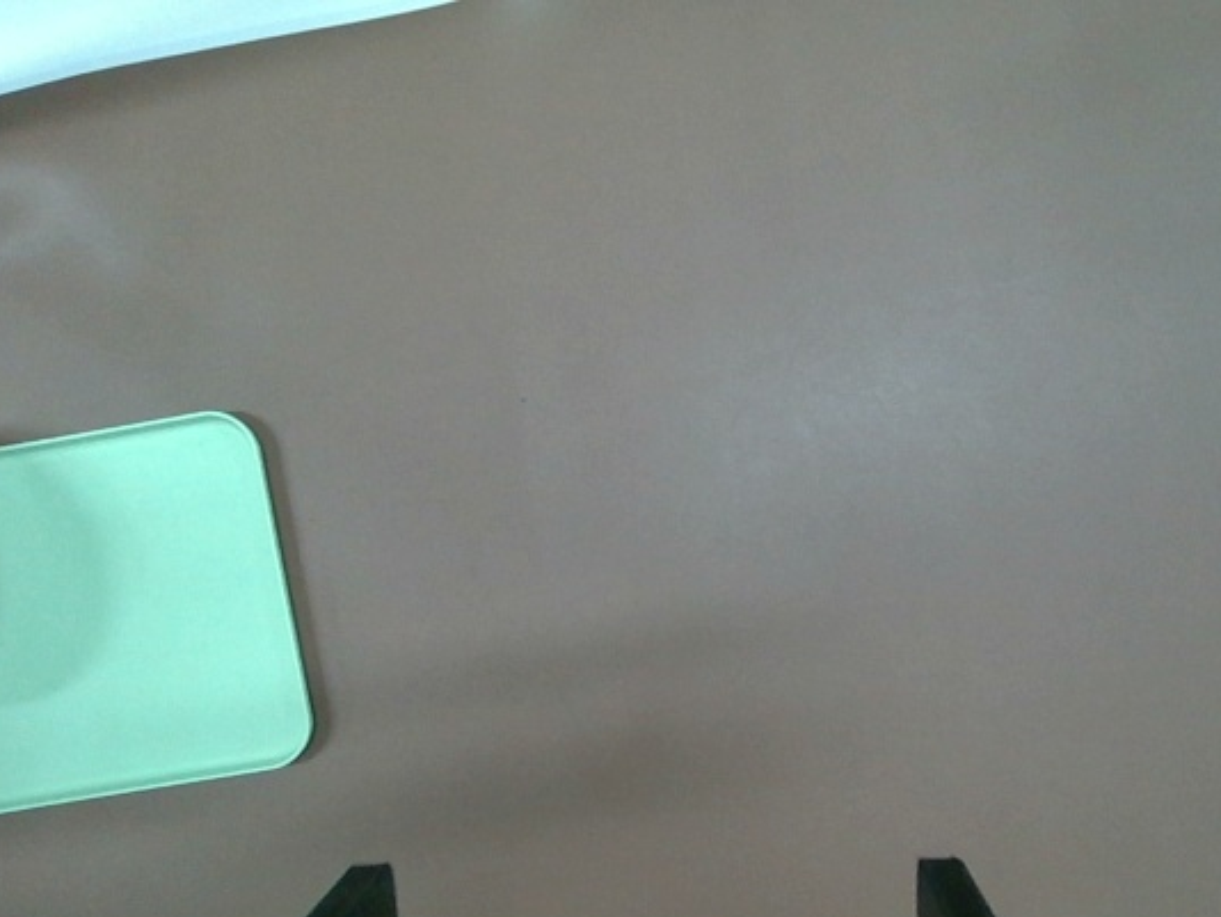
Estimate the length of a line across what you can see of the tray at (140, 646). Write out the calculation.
True size ≈ 26.6 cm
Edge pixels: (90, 433), (149, 787)
Apparent size = √((149 − 90)² + (787 − 433)²) = 359 px
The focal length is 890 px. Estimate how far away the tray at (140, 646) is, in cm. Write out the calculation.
Distance = focal length × true size ÷ apparent size = 890 × 26.6 ÷ 359 = 65.9 cm
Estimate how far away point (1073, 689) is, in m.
0.641
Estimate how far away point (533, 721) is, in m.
0.652
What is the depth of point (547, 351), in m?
0.636
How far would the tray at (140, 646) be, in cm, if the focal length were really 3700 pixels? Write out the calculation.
Distance = focal length × true size ÷ apparent size = 3700 × 26.6 ÷ 359 = 274.2 cm
